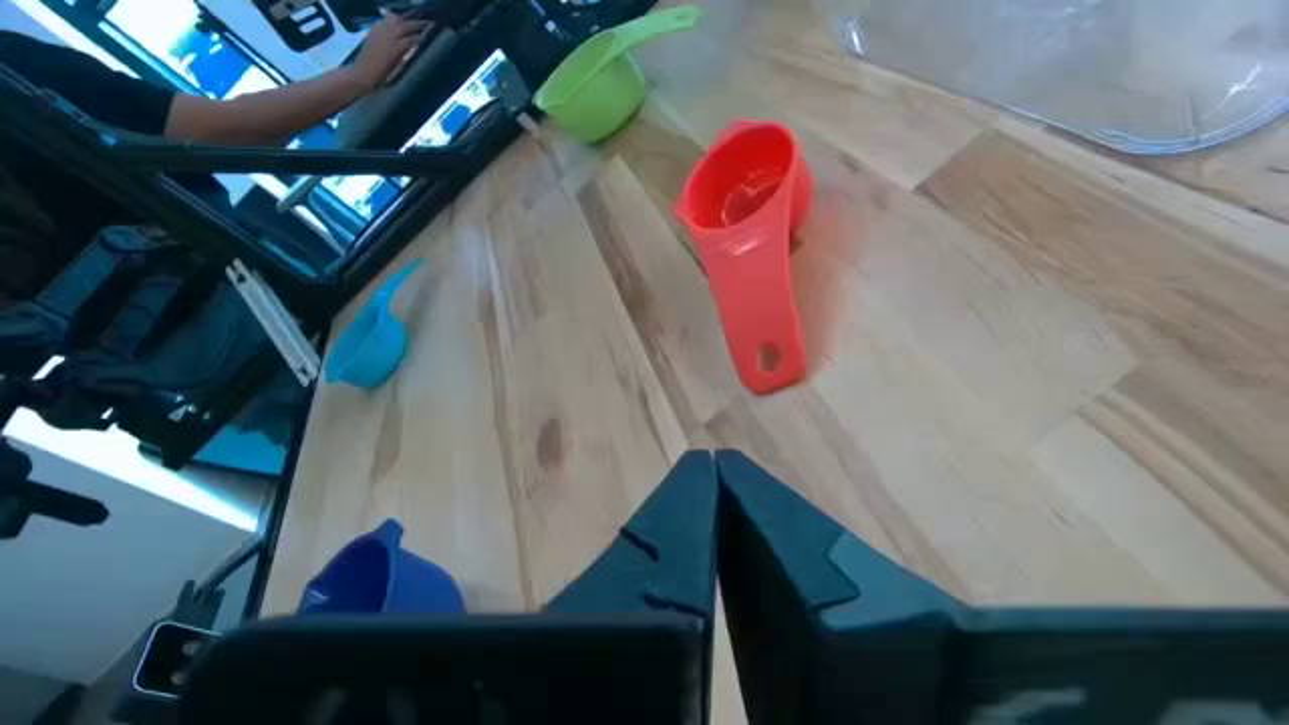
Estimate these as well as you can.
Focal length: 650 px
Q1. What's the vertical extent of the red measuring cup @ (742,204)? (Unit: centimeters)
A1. around 3.3 cm

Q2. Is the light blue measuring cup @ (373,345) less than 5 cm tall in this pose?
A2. yes

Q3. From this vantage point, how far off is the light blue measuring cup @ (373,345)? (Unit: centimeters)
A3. around 49.6 cm

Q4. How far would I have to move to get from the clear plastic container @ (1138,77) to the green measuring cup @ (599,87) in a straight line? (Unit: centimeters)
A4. around 34.3 cm

